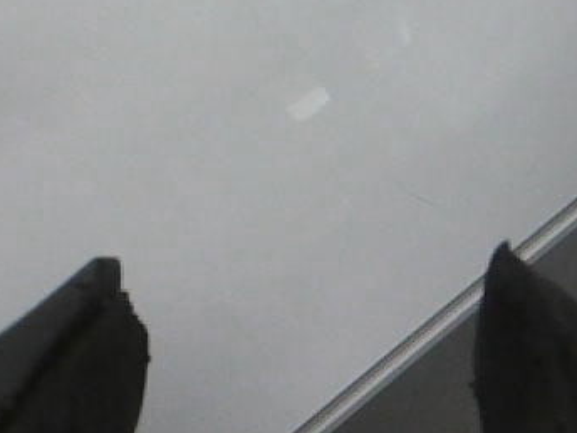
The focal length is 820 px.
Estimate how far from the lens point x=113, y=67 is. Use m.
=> 0.287 meters
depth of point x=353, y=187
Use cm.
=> 36.6 centimeters
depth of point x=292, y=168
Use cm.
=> 34.6 centimeters
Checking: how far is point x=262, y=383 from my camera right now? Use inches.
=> 15.9 inches
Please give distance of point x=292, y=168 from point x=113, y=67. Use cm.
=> 9.2 centimeters
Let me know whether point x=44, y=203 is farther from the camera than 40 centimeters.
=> No
